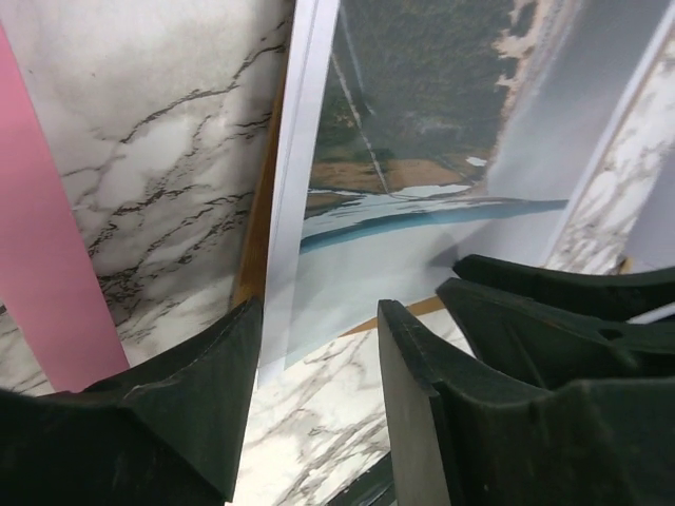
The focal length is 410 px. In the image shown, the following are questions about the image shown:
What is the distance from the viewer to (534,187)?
27.9cm

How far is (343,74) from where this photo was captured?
0.459 ft

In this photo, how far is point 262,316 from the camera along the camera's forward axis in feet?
0.52

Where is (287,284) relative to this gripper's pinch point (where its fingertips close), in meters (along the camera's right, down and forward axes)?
(-0.016, -0.008, 0.027)

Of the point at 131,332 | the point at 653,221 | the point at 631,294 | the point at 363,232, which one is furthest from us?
the point at 653,221

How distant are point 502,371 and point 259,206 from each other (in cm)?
15.4

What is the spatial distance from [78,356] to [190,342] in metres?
0.04

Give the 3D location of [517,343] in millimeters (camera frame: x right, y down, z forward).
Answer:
(89, 43, 206)

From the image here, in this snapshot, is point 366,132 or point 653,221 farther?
point 653,221

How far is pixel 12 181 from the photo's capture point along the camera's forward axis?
86 millimetres

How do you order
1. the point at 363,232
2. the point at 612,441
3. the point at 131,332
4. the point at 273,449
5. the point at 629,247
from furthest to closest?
the point at 629,247
the point at 273,449
the point at 363,232
the point at 131,332
the point at 612,441

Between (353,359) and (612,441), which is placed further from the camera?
(353,359)

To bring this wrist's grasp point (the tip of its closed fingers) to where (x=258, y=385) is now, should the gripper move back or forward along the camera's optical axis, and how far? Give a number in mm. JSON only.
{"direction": "forward", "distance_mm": 56}

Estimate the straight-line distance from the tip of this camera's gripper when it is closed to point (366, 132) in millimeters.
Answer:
70

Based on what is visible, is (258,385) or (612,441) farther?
(258,385)

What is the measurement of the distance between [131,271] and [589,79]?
0.903 feet

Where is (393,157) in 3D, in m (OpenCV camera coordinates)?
(0.023, -0.043, 0.177)

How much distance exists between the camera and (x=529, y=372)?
0.20m

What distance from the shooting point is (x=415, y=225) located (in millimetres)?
213

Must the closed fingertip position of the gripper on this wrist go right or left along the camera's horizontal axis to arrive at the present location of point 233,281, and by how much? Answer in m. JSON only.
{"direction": "left", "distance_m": 0.036}

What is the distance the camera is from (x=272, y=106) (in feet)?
0.44

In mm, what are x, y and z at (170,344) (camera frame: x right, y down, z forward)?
(-66, 33, 159)

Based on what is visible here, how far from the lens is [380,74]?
0.15 meters

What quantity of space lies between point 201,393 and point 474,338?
6.72 inches

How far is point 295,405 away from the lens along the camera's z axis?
23.9 cm

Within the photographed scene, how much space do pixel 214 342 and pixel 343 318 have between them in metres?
0.12

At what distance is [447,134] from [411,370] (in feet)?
0.45
